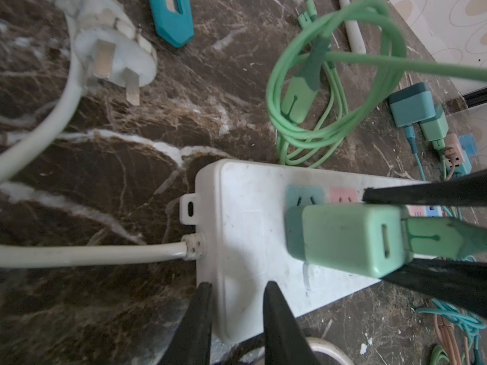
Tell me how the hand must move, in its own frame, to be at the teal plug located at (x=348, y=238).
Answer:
right by 46mm, then up by 26mm, then forward by 5mm
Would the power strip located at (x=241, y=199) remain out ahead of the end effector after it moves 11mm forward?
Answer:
yes
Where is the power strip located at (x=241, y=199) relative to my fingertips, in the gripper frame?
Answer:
right by 3mm, then up by 29mm, then forward by 27mm
